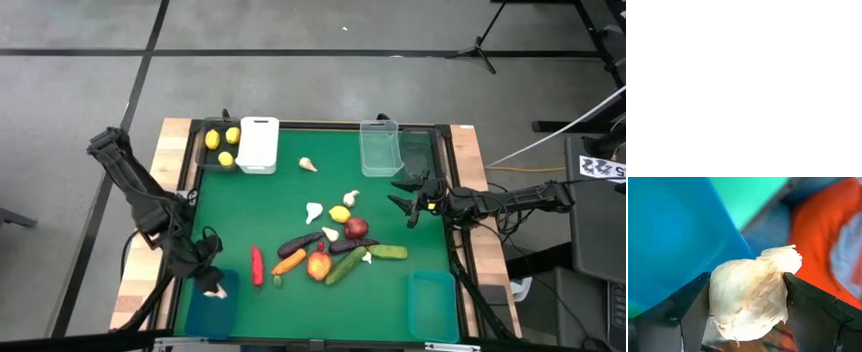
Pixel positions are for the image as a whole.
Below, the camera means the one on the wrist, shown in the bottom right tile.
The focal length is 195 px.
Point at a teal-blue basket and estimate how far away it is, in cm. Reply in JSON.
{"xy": [637, 227], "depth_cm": 22.8}
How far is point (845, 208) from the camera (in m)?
0.460
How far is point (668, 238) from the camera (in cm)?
25.6
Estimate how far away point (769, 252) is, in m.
0.113
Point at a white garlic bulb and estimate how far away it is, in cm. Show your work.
Location: (748, 299)
Edges: (747, 259), (768, 331)
Apparent size = sqrt((768 - 747)**2 + (331 - 259)**2) = 75 px
Physical size ~ 3.8 cm
Distance from the camera = focal length * physical size / apparent size = 195 * 3.8 / 75 = 9.9 cm
